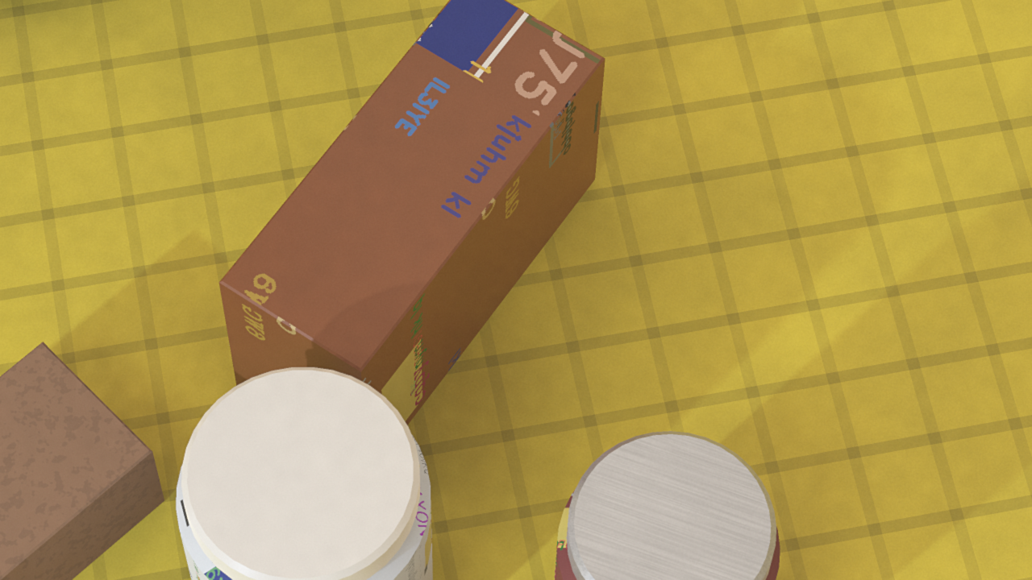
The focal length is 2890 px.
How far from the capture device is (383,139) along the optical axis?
40.16 inches

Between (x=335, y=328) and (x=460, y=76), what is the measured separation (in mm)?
109

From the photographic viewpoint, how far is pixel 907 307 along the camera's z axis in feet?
3.599

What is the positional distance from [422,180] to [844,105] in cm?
20.7

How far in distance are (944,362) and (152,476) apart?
0.299m

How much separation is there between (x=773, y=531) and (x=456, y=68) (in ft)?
0.696

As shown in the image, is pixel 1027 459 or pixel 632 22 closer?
pixel 1027 459

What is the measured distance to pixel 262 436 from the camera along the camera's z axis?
0.938 meters

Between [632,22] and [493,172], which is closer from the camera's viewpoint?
[493,172]

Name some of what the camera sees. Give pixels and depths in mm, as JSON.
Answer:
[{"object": "jar", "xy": [305, 484], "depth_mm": 931}]

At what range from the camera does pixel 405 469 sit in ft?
3.063

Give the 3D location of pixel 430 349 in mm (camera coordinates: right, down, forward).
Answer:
(-31, 21, 1042)

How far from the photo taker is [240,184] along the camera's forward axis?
1.116 meters

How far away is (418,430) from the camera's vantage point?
107.1cm

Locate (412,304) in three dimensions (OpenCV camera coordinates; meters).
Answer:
(-0.036, 0.005, 0.992)

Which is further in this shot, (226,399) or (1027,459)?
(1027,459)

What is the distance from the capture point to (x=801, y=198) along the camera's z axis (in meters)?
1.117

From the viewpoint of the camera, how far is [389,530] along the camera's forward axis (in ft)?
3.032
